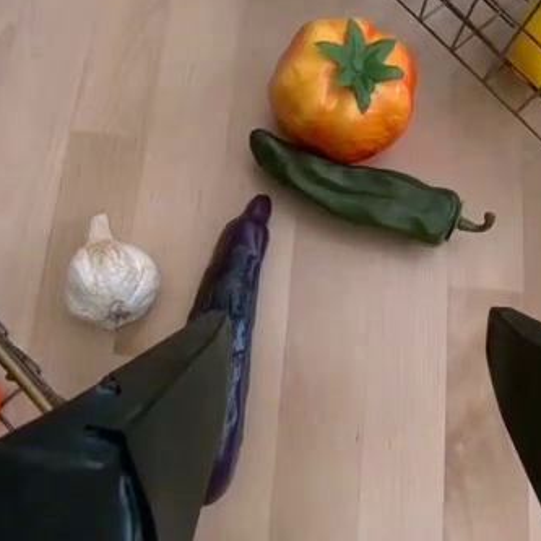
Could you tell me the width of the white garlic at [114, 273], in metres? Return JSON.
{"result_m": 0.044}

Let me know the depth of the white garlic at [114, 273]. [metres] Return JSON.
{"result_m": 0.260}

